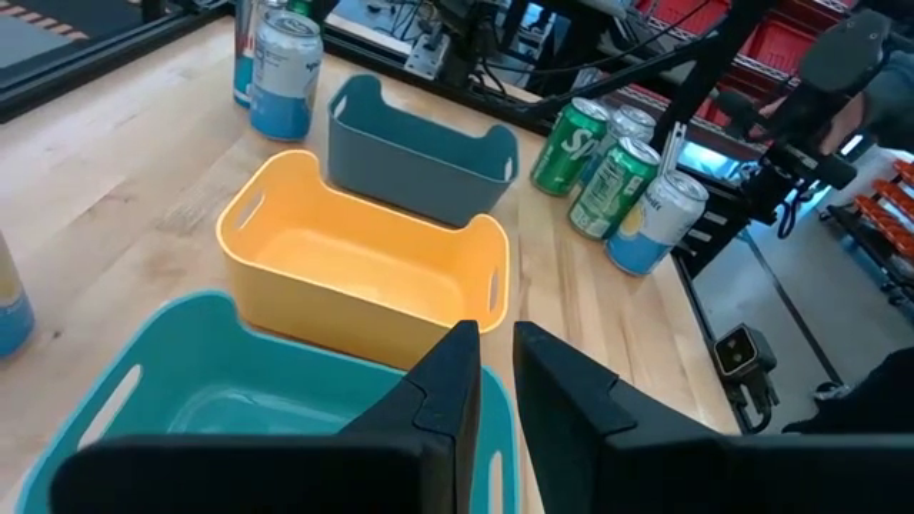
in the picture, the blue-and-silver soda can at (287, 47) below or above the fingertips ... above
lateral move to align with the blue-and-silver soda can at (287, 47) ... left 18.2 cm
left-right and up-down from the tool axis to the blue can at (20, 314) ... left 27.0 cm / down 6.6 cm
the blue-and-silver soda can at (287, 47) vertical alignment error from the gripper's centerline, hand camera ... up 9.9 cm
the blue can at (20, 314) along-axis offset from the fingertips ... 14.5 cm
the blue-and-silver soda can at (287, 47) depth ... 45.2 cm
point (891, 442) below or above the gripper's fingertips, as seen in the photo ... below
